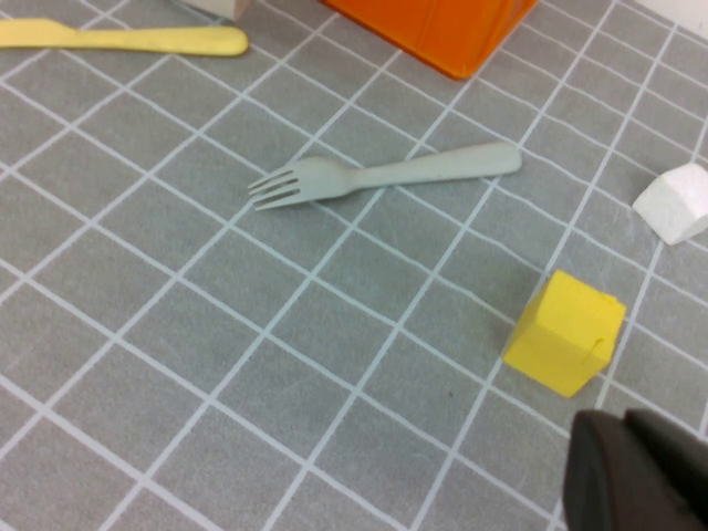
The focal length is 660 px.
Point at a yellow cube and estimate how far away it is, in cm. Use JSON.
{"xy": [565, 332], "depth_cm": 28.4}
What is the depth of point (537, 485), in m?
0.283
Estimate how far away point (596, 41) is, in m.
0.468
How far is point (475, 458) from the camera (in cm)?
28.3
